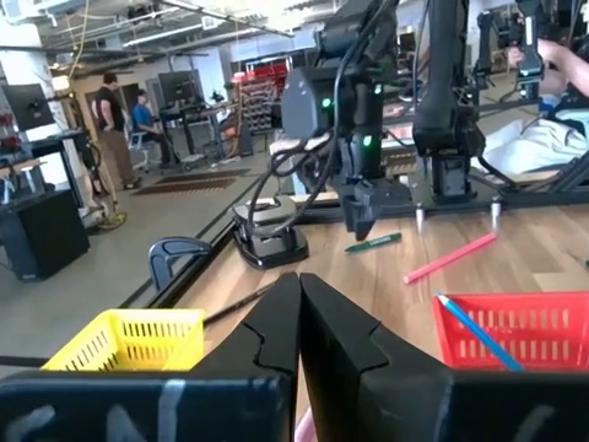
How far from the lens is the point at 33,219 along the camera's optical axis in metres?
2.87

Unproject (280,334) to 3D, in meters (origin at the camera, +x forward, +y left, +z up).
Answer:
(0.069, 0.003, -0.020)

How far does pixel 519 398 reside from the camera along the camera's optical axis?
0.120 feet

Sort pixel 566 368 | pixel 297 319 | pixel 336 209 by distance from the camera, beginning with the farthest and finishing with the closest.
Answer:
pixel 336 209, pixel 566 368, pixel 297 319

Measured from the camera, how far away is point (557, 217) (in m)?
0.56

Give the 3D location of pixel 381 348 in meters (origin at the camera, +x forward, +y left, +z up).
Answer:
(0.066, -0.014, -0.021)

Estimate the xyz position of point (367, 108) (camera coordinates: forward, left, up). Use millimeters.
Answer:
(424, -76, 118)

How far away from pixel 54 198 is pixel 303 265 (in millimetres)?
3208

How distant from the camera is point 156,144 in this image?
5.15 m

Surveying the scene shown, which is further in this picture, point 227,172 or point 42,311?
point 227,172

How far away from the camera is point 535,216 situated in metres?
0.58

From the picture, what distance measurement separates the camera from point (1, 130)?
3.72m

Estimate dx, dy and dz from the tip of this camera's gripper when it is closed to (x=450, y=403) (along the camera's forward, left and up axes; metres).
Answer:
(-0.072, -0.012, 0.003)

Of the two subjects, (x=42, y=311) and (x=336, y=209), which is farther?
(x=42, y=311)

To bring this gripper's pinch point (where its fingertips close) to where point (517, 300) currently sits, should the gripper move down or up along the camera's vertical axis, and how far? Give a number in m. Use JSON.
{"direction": "down", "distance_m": 0.040}

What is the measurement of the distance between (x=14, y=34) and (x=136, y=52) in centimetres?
131.9

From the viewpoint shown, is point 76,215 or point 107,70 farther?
point 107,70

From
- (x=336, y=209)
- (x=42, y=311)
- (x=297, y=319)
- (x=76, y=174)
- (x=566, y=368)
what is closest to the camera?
(x=297, y=319)

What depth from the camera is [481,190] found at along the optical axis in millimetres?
637

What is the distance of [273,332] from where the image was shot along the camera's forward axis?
0.07 metres

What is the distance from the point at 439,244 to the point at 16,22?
5.37 m

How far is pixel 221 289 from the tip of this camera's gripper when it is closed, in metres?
0.42

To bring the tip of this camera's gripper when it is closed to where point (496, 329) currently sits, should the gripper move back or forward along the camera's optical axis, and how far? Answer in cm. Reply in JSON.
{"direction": "forward", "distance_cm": 20.6}

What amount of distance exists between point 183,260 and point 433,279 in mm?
353

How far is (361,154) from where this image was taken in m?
0.44

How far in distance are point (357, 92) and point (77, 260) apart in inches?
134.00

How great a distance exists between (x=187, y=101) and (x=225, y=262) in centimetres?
482.5
